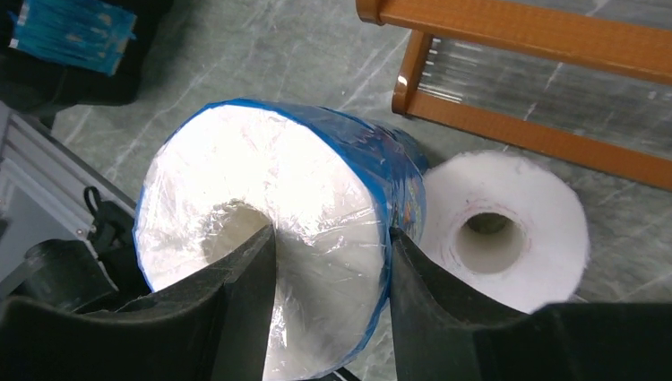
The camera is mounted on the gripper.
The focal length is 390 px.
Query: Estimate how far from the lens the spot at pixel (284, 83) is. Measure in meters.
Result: 0.400 metres
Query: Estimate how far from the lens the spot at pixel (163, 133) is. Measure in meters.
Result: 0.464 metres
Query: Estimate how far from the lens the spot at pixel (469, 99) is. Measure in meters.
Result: 0.335 metres
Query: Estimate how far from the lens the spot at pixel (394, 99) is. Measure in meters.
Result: 0.327 metres
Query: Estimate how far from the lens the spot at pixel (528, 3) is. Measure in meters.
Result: 0.311 metres
